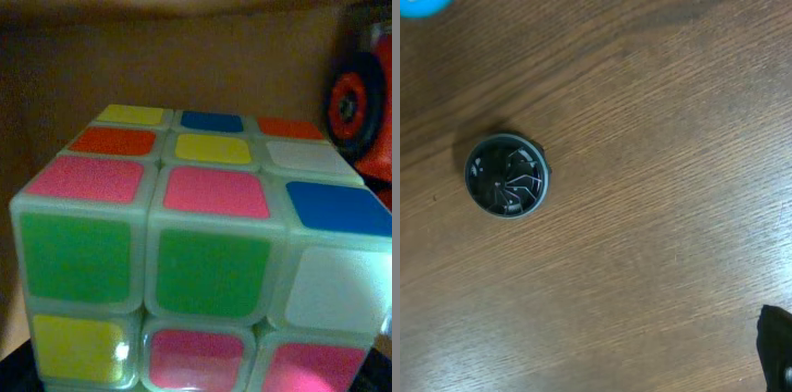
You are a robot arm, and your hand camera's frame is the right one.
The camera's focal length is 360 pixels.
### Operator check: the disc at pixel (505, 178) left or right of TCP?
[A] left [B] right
A

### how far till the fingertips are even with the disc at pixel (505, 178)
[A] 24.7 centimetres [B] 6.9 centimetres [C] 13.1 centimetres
C

